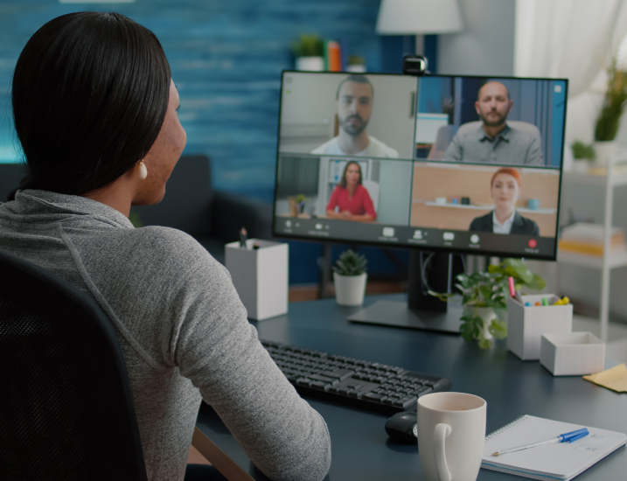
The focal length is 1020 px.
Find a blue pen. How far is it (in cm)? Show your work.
Location: (550, 442)
Edge pixels: (492, 455), (588, 432)
Apparent span = sqrt((588 - 492)^2 + (455 - 432)^2) = 99 px
True span ≈ 13.7 cm
Distance = focal length * true span / apparent span = 1020 * 13.7 / 99 = 141.2 cm
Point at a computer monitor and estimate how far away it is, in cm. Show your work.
Location: (422, 163)
Edge pixels: (278, 155), (561, 170)
Apparent span = sqrt((561 - 278)^2 + (170 - 155)^2) = 283 px
True span ≈ 53.3 cm
Distance = focal length * true span / apparent span = 1020 * 53.3 / 283 = 192.1 cm
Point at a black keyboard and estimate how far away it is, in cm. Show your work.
Location: (352, 379)
Edge pixels: (261, 343), (449, 390)
Apparent span = sqrt((449 - 261)^2 + (390 - 343)^2) = 194 px
True span ≈ 29.8 cm
Distance = focal length * true span / apparent span = 1020 * 29.8 / 194 = 156.7 cm
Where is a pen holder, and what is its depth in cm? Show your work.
Location: (260, 276)
Edge pixels: (248, 239), (272, 317)
Apparent span = sqrt((272 - 248)^2 + (317 - 239)^2) = 82 px
True span ≈ 15.6 cm
Distance = focal length * true span / apparent span = 1020 * 15.6 / 82 = 194.0 cm
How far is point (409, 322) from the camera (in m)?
1.91
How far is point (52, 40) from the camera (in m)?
1.30
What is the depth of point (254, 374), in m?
1.29
